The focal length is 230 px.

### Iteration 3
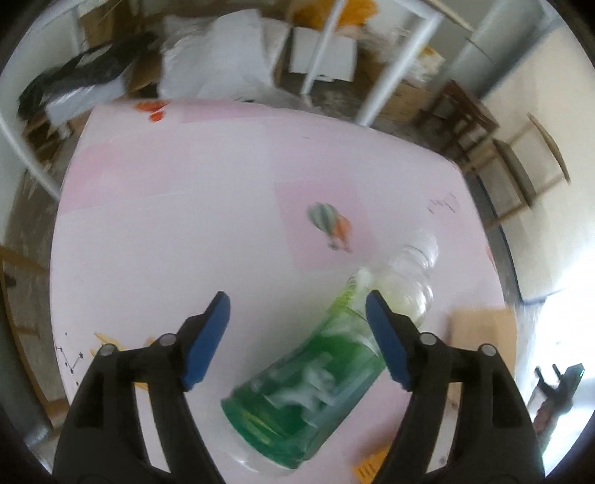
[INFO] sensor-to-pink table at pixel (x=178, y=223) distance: 7 inches

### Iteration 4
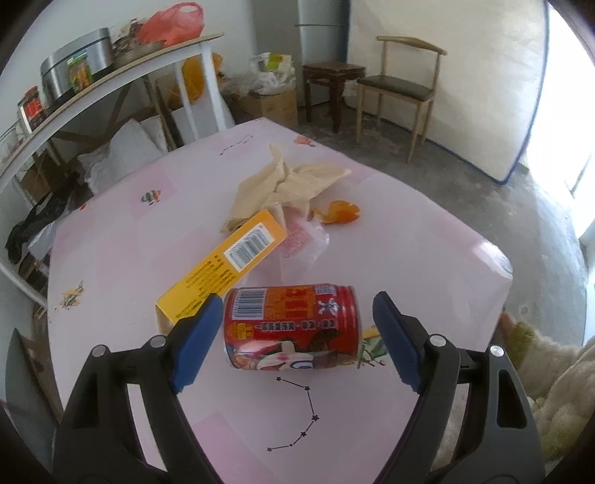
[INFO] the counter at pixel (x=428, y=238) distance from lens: 9 inches
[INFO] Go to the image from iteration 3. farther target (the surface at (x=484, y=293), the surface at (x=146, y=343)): The surface at (x=484, y=293)
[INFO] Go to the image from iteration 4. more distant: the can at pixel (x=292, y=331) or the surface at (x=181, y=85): The surface at (x=181, y=85)
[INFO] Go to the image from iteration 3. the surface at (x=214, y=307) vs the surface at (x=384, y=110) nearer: The surface at (x=214, y=307)
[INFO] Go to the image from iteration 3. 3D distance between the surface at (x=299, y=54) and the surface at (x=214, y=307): 50 inches
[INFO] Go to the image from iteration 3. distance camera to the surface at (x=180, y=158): 8 inches
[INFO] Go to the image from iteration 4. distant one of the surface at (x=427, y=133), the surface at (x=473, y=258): The surface at (x=427, y=133)
